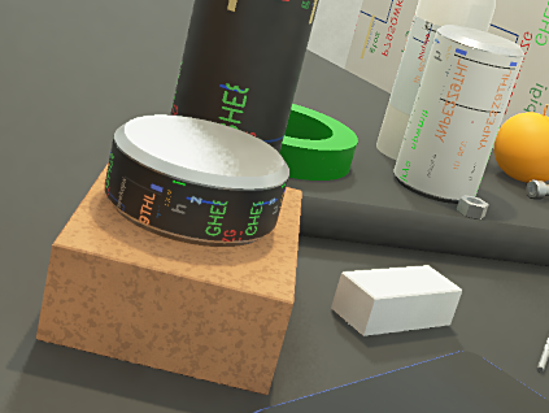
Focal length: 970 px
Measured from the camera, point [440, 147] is seven hundred seventeen millimetres away.
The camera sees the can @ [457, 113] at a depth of seven hundred six millimetres.
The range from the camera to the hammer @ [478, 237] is six hundred twenty-five millimetres.
